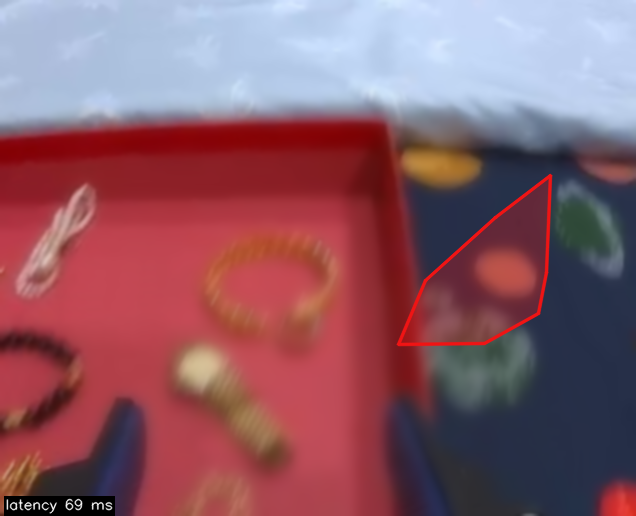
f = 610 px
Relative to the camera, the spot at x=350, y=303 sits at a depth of 27.3 centimeters.
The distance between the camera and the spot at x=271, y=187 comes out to 32.2 centimeters.
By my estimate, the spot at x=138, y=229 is 31.3 centimeters from the camera.
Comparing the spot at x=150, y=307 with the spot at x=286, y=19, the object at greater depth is the spot at x=286, y=19.
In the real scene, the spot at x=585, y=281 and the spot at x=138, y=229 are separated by 22.8 centimeters, point to point.
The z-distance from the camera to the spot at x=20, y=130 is 34.7 centimeters.
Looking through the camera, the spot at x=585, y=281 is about 28.1 centimeters away.
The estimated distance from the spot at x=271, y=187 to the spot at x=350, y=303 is 8.5 centimeters.
